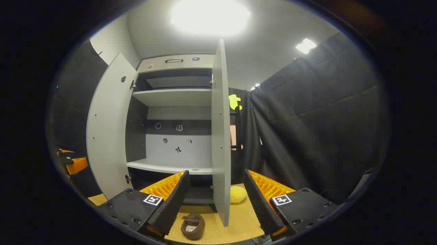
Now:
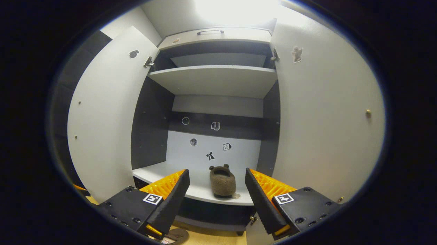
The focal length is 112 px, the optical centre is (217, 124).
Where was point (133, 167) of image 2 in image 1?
[127, 161]
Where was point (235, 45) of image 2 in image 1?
[191, 71]
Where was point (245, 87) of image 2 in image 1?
[197, 100]
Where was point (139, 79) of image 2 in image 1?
[127, 97]
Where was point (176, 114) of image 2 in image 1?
[150, 121]
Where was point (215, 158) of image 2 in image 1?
[182, 151]
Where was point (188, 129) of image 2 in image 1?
[160, 132]
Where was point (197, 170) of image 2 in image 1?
[170, 160]
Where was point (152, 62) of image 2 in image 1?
[134, 84]
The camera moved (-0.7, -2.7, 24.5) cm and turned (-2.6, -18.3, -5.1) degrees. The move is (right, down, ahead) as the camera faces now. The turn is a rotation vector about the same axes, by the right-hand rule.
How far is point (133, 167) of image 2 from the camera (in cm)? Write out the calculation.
In image 1: (127, 161)
Lens distortion: too large to triangulate
Depth by eye ≈ 32.1 cm
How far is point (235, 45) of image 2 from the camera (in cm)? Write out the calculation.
In image 1: (191, 71)
Lens distortion: too large to triangulate
Depth by eye ≈ 33.8 cm
